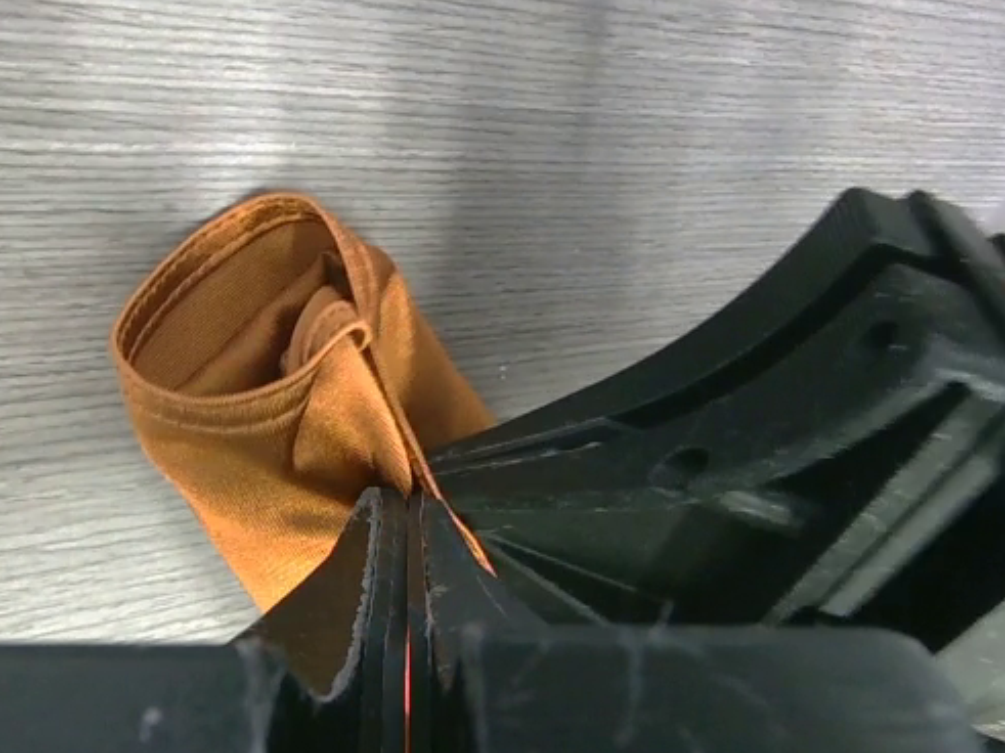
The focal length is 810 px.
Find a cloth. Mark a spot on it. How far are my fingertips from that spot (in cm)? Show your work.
Where the fingertips would meet: pixel (403, 512), depth ≈ 14.9 cm
Cloth: pixel (289, 383), depth ≈ 14.2 cm
Ahead = object depth - fingertip depth = 14.2 - 14.9 = -0.7 cm
Right of the fingertips ≈ -2.0 cm
Down from the fingertips ≈ -2.4 cm
Straight-line distance = √(ahead² + right² + down²) = √((-0.7)² + (-2.0)² + (-2.4)²) = 3.2 cm
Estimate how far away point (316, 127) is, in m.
0.16
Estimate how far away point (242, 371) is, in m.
0.15
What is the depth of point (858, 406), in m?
0.11
